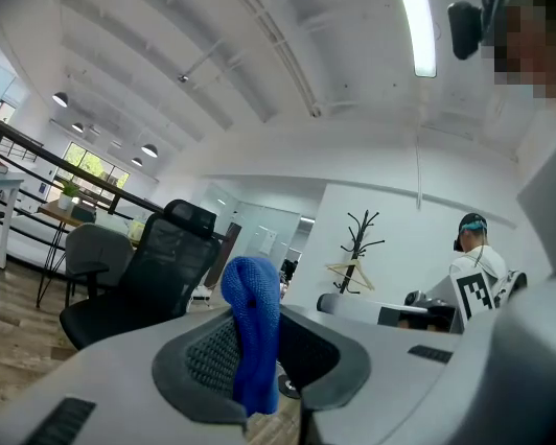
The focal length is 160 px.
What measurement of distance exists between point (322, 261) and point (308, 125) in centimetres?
215.3

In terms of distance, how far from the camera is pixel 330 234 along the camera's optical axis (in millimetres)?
1685

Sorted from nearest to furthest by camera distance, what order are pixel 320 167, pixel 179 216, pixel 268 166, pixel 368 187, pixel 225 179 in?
pixel 179 216
pixel 368 187
pixel 320 167
pixel 268 166
pixel 225 179

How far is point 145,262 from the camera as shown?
727mm

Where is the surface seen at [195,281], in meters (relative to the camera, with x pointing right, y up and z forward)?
(-0.474, -0.347, 0.807)

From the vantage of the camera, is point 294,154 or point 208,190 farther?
point 208,190

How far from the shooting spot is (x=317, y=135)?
2.25 meters

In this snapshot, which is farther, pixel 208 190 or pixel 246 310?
pixel 208 190

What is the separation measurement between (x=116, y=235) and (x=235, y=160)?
9.019 ft

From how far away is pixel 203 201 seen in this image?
173.09 inches

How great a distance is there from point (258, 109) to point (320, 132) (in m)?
1.48

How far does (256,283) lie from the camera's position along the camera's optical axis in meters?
0.09

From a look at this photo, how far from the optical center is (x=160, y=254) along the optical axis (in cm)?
78.0

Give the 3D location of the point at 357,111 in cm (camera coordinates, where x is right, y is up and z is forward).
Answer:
(121.6, 163.7, 199.6)

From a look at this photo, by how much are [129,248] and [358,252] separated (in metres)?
1.67

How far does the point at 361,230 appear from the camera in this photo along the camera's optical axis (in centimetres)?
131.6

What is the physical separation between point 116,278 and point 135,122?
587.0 cm

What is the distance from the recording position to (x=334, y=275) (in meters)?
1.50

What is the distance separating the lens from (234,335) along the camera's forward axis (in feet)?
0.26

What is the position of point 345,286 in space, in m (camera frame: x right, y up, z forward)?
(0.565, -0.521, 1.215)

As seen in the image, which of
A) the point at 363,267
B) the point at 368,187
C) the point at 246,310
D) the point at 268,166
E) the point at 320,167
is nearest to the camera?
the point at 246,310

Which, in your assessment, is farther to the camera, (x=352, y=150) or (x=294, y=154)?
(x=294, y=154)

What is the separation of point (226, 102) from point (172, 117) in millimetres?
1854
